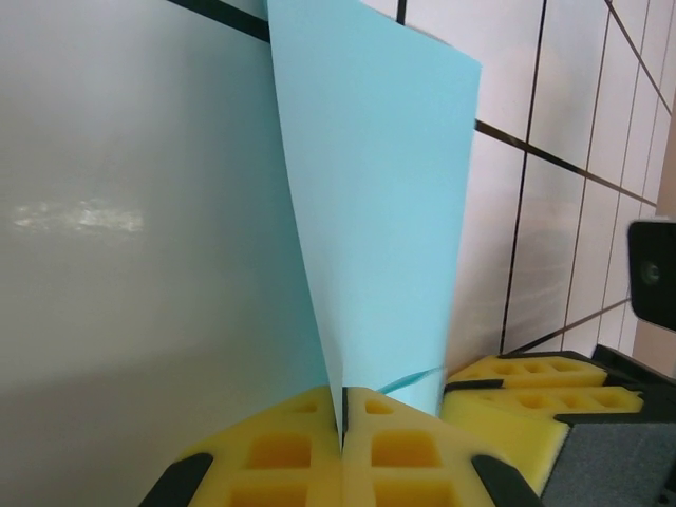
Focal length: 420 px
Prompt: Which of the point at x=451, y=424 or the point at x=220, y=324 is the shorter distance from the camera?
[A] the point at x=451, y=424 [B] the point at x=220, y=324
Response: B

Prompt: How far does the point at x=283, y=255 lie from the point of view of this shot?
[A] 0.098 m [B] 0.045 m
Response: A

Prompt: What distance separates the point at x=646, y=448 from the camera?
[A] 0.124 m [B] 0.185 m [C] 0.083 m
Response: A

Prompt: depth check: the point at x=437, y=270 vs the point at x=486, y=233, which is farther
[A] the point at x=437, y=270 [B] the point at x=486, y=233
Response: B

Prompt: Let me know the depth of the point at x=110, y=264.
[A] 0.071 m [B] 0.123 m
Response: A

